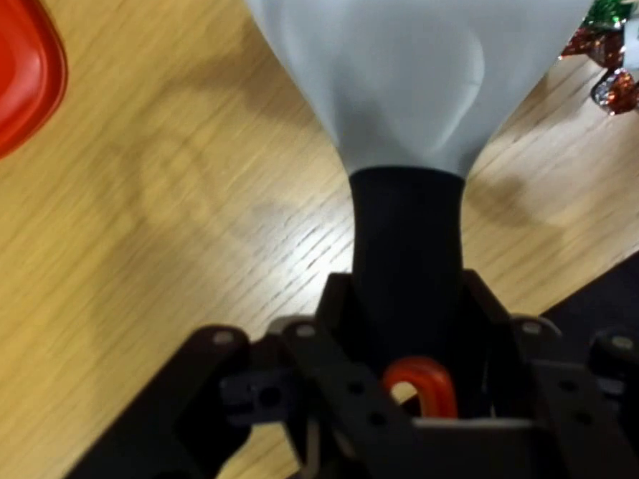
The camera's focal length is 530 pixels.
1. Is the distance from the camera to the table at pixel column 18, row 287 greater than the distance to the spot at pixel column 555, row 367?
Yes
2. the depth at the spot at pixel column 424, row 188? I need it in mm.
Approximately 159 mm.
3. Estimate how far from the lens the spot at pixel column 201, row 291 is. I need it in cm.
I'd estimate 29.9 cm.
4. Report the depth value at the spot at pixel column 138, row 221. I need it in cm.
Maybe 29.5 cm.
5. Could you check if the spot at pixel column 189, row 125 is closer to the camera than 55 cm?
Yes
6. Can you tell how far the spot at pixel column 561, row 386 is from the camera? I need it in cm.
About 9.7 cm from the camera.
